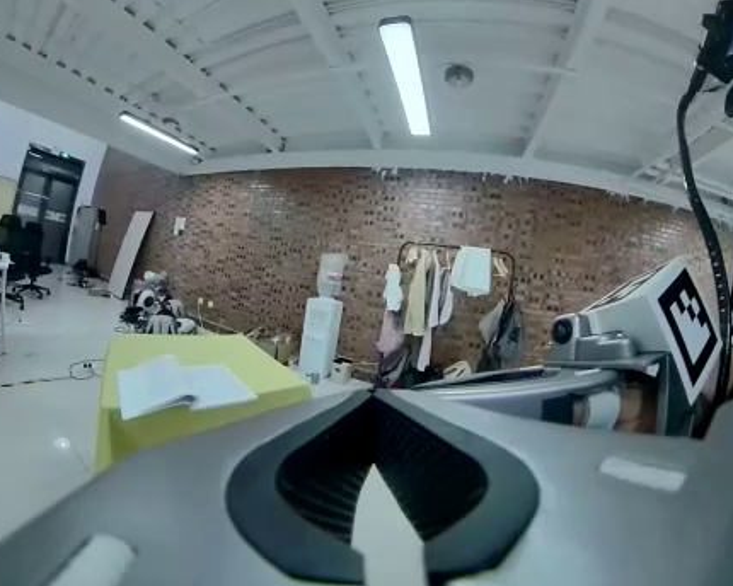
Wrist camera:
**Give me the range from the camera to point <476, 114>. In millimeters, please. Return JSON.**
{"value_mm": 2134}

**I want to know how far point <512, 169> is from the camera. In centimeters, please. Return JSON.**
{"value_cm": 240.2}

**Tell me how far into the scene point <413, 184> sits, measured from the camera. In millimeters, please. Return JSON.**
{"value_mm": 2736}

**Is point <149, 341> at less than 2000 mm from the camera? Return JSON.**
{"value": true}

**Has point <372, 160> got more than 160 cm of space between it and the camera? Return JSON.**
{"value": true}

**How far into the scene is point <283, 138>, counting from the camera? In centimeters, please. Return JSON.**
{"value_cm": 323.8}

